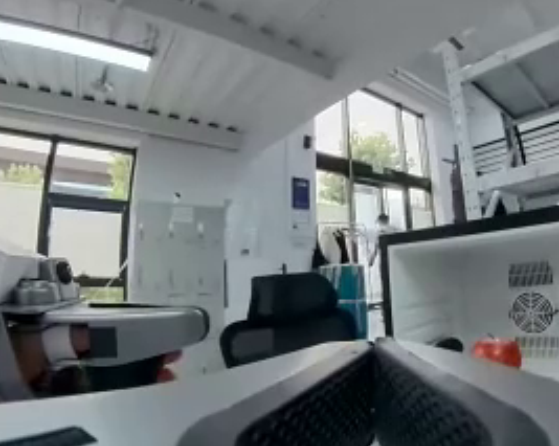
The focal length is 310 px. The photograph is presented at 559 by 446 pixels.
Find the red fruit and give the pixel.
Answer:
[495,352]

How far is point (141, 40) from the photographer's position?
225.4cm

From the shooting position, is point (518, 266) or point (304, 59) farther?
point (304, 59)

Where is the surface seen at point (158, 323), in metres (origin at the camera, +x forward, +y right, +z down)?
(0.207, -0.079, 0.064)

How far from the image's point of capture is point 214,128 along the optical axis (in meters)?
3.762

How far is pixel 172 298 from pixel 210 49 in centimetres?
223.4

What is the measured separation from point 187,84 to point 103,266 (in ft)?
6.863

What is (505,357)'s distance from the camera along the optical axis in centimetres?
36.1

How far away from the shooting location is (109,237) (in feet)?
11.464

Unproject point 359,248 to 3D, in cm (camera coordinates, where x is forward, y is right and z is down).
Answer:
(451.8, 113.5, 38.3)

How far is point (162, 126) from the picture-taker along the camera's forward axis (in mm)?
3521

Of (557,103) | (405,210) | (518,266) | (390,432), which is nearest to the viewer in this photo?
(390,432)

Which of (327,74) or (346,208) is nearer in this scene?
(327,74)

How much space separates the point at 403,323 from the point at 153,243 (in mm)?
2935

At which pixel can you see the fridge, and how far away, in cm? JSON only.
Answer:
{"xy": [543, 306], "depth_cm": 44.4}

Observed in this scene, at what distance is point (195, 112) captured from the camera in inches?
135.02

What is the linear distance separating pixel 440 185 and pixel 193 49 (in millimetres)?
4506

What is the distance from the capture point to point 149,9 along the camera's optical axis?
1758mm

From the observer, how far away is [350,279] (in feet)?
11.175
